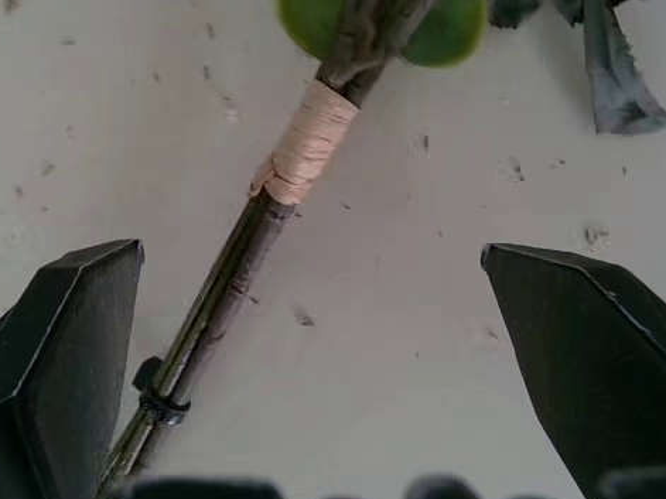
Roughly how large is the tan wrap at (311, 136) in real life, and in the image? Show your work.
Physical size: about 2.9 cm
Opposite edges: (274, 199), (336, 94)
Size in the image = sqrt((336 - 274)^2 + (199 - 94)^2) = 122 px
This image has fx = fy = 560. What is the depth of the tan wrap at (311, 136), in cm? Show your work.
Depth = focal length * physical size / size in the image = 560 * 2.9 / 122 = 13.3 cm
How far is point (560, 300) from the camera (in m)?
0.082
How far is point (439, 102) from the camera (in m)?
0.144
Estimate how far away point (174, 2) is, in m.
0.151
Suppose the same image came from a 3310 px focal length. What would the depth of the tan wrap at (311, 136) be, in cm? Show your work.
Depth = focal length * physical size / size in the image = 3310 * 2.9 / 122 = 78.7 cm
